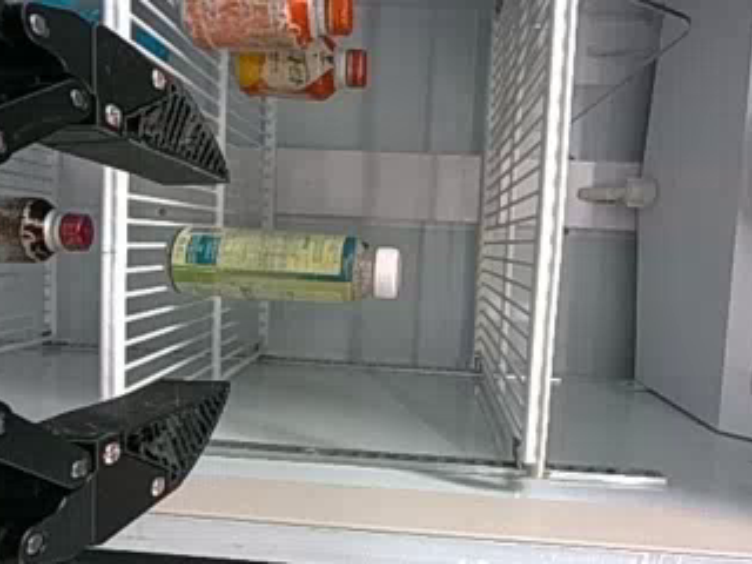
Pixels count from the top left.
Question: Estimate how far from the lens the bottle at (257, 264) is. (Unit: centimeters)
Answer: I'd estimate 39.3 cm.

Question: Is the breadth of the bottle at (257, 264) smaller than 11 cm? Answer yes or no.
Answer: Yes.

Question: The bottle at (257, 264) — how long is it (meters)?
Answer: Estimated 0.178 m.

